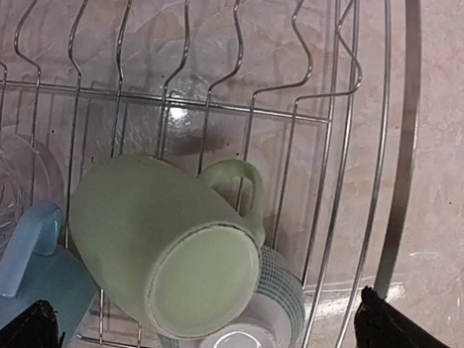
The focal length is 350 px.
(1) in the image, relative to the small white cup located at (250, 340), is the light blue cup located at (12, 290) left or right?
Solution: left
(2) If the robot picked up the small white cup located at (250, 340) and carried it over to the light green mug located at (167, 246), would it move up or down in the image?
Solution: up
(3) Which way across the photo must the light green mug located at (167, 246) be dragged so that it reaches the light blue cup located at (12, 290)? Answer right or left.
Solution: left
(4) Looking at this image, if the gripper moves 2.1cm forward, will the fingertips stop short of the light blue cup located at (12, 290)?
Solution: yes
